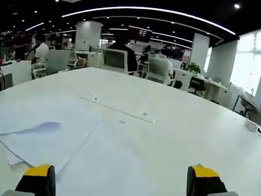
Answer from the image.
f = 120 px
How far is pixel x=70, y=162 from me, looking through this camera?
19.2 centimetres
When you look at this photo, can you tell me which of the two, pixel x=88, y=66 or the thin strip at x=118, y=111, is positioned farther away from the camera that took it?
pixel x=88, y=66
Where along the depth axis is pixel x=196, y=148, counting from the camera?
29.6 centimetres
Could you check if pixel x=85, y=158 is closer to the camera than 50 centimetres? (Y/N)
Y
